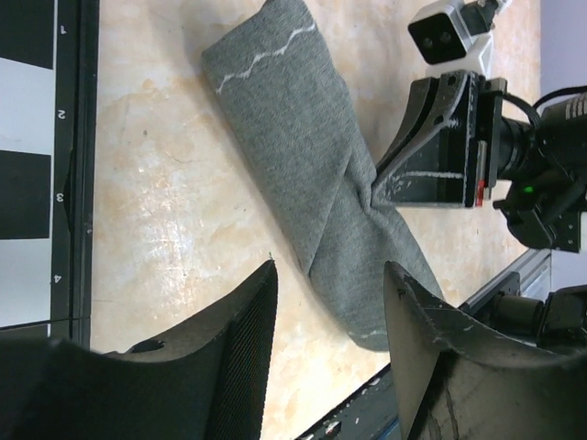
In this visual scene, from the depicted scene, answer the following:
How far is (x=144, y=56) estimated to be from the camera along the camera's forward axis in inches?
8.58

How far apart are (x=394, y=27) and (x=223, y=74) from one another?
0.702ft

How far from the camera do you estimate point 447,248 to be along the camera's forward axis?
0.466 meters

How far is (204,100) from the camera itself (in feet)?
0.798

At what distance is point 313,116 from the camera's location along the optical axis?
0.814ft

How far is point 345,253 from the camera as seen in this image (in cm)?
29.0

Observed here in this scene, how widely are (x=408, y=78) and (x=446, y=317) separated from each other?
34.8cm

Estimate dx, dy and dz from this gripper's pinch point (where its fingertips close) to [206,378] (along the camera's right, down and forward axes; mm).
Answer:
(-28, 6, -84)

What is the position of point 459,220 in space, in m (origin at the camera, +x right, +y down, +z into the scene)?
(0.211, 0.000, 0.484)

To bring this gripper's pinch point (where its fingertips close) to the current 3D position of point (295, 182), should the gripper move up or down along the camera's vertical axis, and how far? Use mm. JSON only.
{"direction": "up", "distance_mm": 44}

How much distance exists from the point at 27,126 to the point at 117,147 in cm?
4.7

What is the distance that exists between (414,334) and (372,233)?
21.0 centimetres

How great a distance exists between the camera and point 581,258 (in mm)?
732

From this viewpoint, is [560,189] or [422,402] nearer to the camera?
[422,402]

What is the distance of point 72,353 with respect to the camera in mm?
38

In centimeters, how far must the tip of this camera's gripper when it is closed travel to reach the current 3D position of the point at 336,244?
13.8

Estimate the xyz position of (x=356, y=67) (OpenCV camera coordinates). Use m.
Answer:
(0.054, -0.129, 0.331)

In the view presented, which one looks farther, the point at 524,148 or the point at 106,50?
the point at 524,148

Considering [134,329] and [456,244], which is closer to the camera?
[134,329]

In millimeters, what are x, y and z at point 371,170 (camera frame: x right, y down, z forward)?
(54, -34, 268)

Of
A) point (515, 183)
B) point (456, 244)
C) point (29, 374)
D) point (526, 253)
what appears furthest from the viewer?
point (526, 253)

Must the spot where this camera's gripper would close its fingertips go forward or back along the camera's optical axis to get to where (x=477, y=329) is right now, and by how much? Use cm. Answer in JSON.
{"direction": "back", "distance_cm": 6.8}

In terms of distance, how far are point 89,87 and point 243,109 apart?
8.2 centimetres

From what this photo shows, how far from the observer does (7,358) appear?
0.035 meters

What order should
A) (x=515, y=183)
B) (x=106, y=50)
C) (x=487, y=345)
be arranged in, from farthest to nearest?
1. (x=515, y=183)
2. (x=106, y=50)
3. (x=487, y=345)

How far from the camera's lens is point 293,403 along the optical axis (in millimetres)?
311

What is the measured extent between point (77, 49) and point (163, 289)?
12.8 cm
